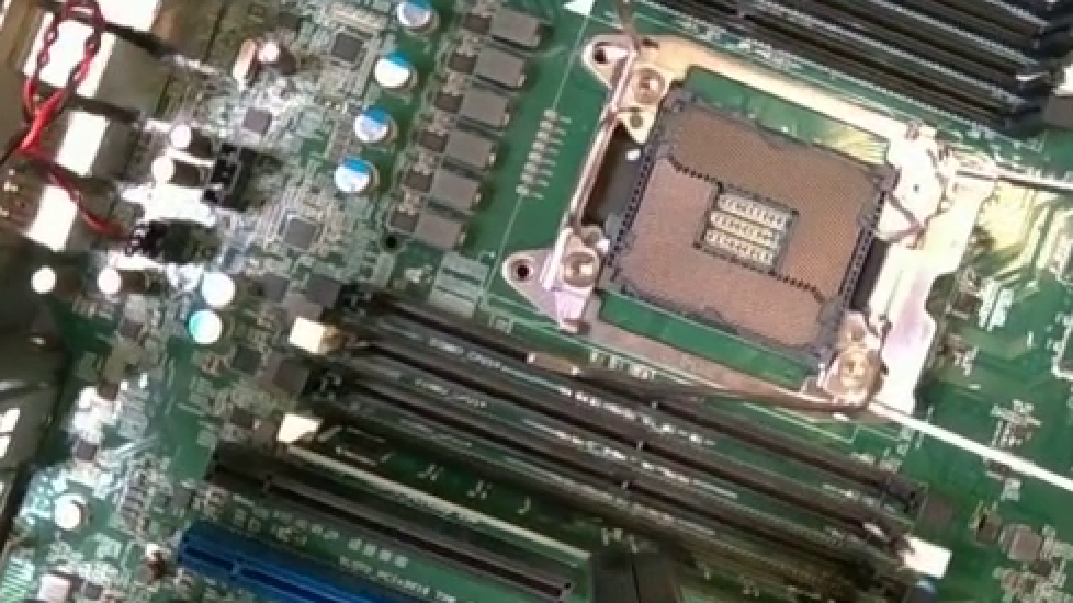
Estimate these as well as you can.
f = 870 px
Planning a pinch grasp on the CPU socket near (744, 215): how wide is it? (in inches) Approximately 2.3in.
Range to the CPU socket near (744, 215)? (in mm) 212mm.
